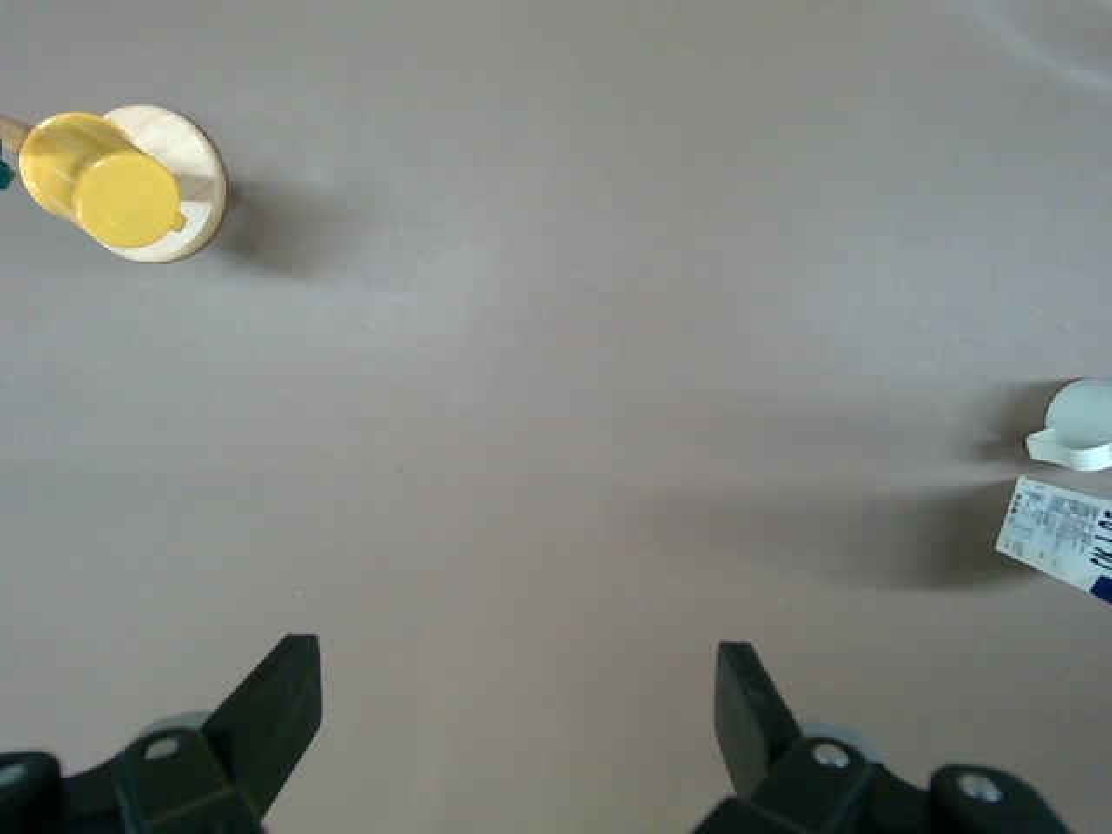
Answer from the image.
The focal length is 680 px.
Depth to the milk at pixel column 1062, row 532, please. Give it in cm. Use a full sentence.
The distance from the camera to the milk at pixel column 1062, row 532 is 53.8 centimetres.
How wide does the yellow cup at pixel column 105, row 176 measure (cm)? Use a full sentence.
Side to side, the width of the yellow cup at pixel column 105, row 176 is about 6.3 centimetres.
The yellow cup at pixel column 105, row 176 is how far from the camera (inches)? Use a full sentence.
The distance from the camera to the yellow cup at pixel column 105, row 176 is 16.7 inches.
